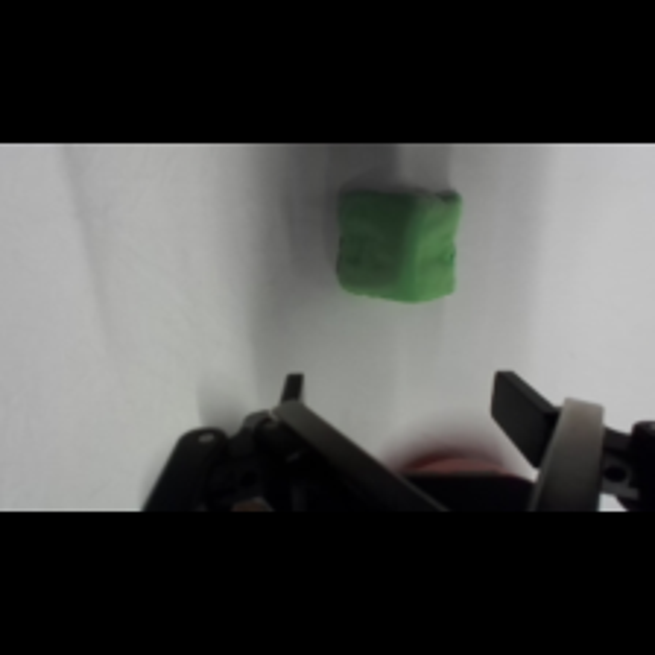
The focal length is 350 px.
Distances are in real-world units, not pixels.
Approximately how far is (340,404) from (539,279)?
0.208 m

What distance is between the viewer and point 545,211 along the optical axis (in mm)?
293

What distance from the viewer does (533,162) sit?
0.925 feet

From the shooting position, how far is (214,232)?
0.279m

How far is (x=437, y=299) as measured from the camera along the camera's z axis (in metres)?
0.307

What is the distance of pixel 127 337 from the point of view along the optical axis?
297mm

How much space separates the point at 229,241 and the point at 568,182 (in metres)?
0.279

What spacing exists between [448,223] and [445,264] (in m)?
0.032

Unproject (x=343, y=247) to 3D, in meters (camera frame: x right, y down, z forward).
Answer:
(0.012, -0.067, 0.276)

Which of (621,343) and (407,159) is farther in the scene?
(621,343)

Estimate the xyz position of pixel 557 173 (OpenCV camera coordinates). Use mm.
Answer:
(184, -128, 286)

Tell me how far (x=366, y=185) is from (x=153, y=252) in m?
0.177

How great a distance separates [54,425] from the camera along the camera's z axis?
0.314 metres

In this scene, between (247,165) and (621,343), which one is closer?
(247,165)

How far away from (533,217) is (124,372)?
0.371 m

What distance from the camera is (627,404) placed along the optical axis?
0.352m

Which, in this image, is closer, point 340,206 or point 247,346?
point 340,206

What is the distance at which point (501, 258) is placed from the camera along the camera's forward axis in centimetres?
30.2

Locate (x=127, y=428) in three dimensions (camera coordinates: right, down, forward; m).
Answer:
(-0.182, 0.088, 0.320)

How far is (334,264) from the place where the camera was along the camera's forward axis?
29.3 centimetres

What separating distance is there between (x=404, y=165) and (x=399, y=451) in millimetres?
259
